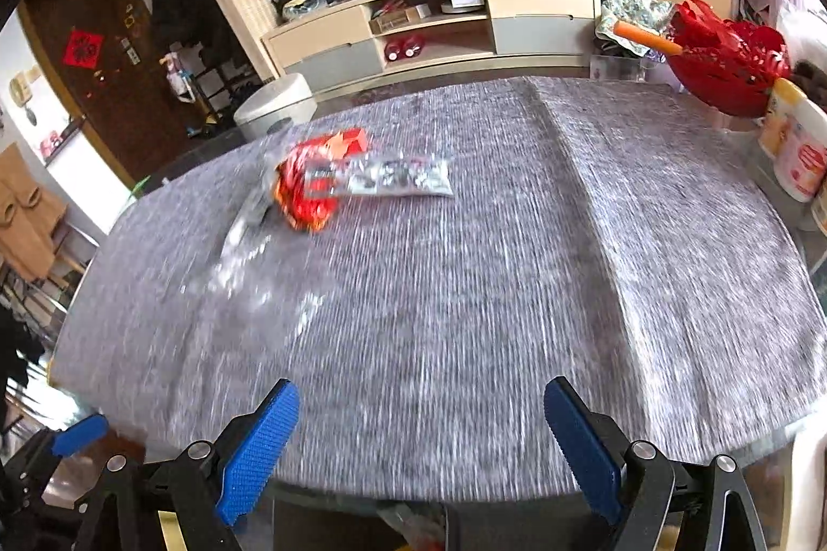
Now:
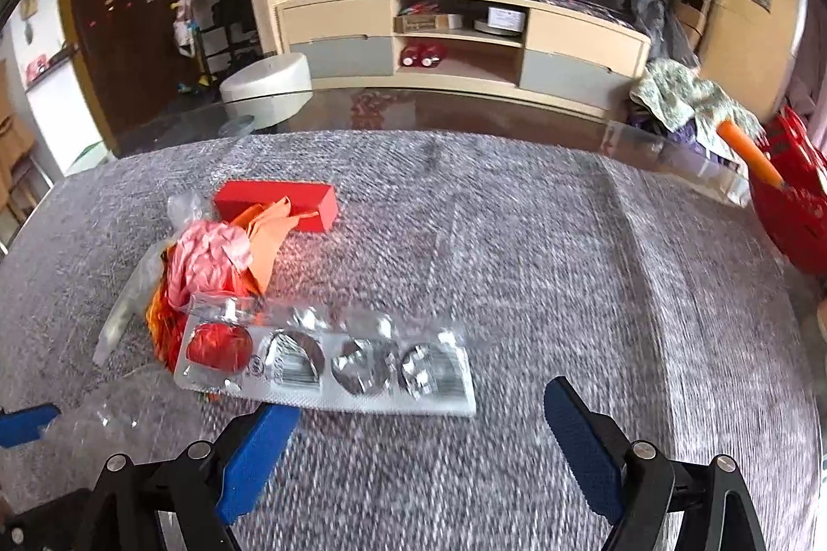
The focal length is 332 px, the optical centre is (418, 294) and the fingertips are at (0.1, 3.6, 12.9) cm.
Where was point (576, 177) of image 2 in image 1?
[510, 92]
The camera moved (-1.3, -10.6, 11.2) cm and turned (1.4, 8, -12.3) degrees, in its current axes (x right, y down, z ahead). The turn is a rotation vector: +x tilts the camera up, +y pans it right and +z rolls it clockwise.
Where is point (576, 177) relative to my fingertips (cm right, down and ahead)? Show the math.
Match in image 1: (510, 92)
Lens distortion: too large to triangulate
Depth by eye ≈ 21.3 cm
Right of the camera ≈ 11.5 cm
Down from the camera ≈ -8.6 cm
From the fingertips = (right, down, depth) − fingertips = (11.5, -8.6, 21.3) − (0.1, 3.6, 12.9) = (11.4, -12.2, 8.4) cm
Between the fingers? no
